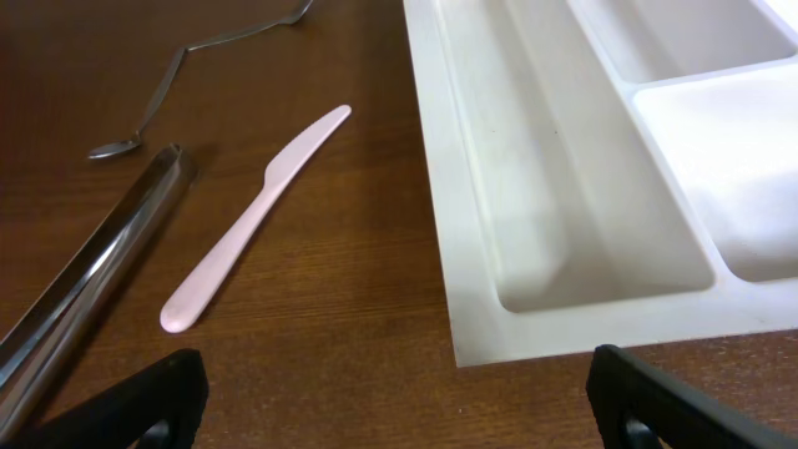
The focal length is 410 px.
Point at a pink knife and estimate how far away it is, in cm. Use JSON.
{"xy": [181, 311], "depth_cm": 21.5}
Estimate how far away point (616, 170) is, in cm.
19.4
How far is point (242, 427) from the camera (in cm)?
18.4
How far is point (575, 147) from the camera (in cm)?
22.6
